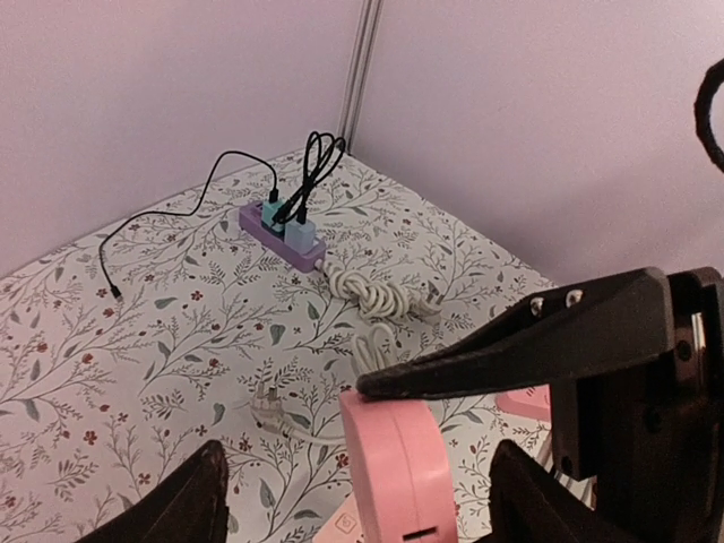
Who's farther from the camera here, point (x=108, y=290) or point (x=658, y=460)?
Point (x=108, y=290).
From where the camera sits, does the pink plug at (x=396, y=470) lie nearer than point (x=454, y=171)?
Yes
How far does the camera sit from point (x=560, y=299) (inches)?
About 4.2 in from the camera.
If you measured from the camera, how much farther would point (x=447, y=67) be than point (x=612, y=333) (inches)?
Around 24.2 in deeper.
What distance is point (x=232, y=148) from the camera at (inches)?
Point (x=232, y=148) sits about 27.1 in away.
